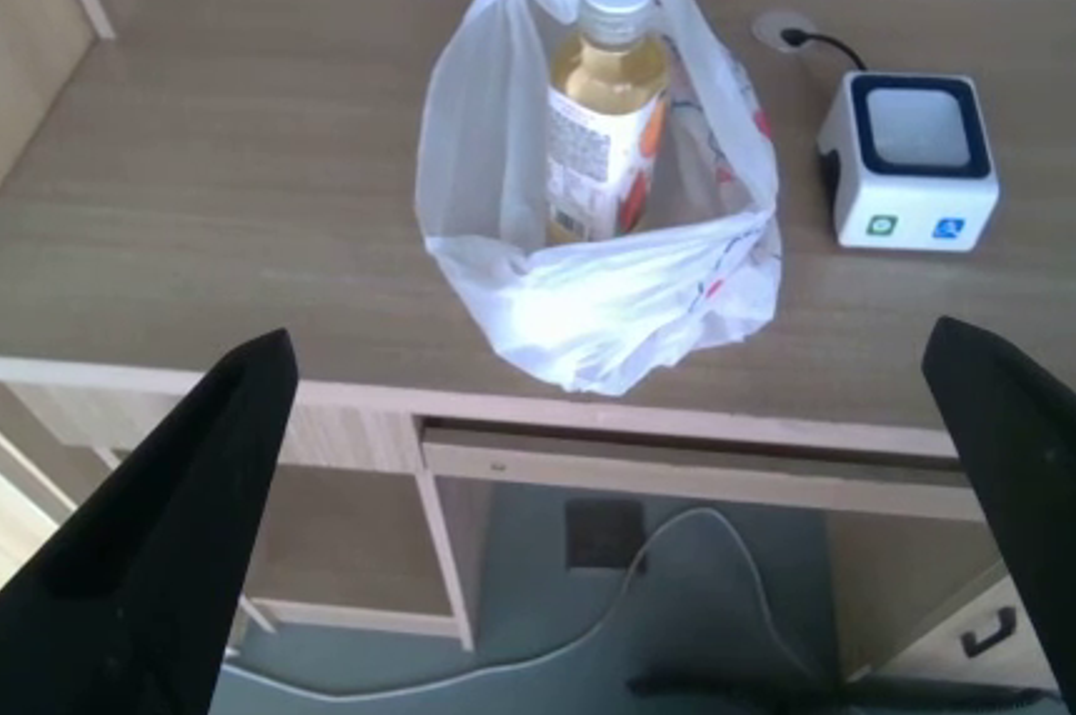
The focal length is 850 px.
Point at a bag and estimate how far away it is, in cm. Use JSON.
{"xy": [594, 311], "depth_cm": 43.6}
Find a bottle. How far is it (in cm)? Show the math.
Pixel: (611, 68)
Edge pixels: (549, 108), (666, 108)
Span in pixels = 666 - 549 = 117 px
Real span ≈ 6.6 cm
Distance from the camera = focal length * real span / span in pixels = 850 * 6.6 / 117 = 47.9 cm
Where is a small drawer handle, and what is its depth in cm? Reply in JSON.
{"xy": [989, 643], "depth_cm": 78.2}
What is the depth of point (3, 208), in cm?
57.2
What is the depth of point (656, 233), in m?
0.43
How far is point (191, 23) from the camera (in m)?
0.69
